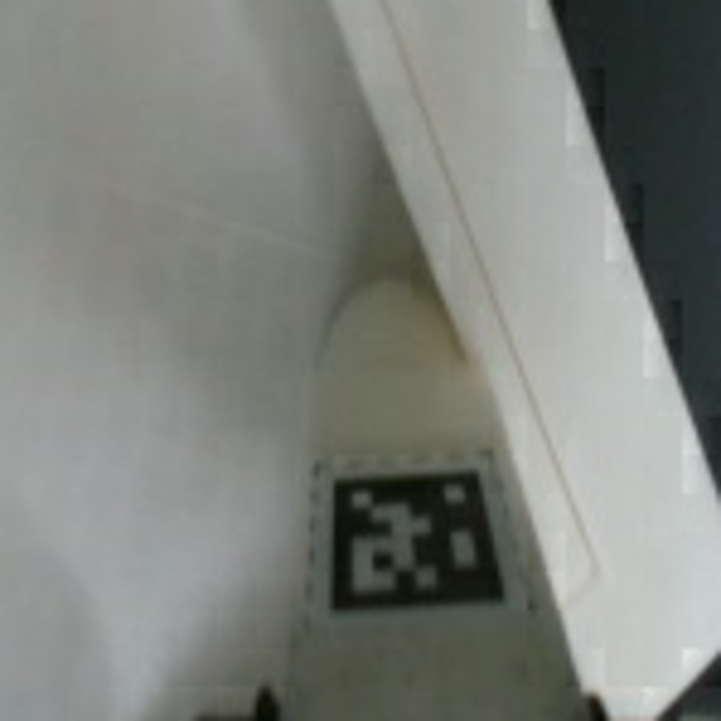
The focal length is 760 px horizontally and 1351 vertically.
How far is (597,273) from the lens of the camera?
0.124m

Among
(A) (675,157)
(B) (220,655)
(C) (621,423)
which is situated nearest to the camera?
(C) (621,423)

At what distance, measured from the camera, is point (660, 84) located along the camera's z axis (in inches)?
5.77

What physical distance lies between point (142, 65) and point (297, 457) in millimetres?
54

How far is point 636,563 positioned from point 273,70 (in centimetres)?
8.4

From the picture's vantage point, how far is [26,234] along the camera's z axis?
0.156 m

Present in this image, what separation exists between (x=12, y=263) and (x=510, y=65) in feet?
0.338

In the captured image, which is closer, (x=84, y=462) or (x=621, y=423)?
(x=621, y=423)

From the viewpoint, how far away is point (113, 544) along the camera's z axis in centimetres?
16.8

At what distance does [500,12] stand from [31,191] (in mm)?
95

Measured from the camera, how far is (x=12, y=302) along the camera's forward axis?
0.522ft

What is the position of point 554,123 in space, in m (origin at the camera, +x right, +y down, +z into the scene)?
(0.030, -0.021, 0.120)

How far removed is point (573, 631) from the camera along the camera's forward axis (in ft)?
0.448

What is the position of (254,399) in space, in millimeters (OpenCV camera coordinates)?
(-22, 5, 160)

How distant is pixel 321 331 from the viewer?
0.156m

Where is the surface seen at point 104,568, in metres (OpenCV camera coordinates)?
(-0.056, 0.026, 0.170)

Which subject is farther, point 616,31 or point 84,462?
point 84,462

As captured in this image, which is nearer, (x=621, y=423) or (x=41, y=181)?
(x=621, y=423)

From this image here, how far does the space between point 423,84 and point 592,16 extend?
0.044 m

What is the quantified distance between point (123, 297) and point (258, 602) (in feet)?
0.153

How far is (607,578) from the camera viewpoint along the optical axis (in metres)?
0.134

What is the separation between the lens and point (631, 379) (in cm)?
12.7

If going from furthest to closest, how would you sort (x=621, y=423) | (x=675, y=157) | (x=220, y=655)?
(x=220, y=655) → (x=675, y=157) → (x=621, y=423)
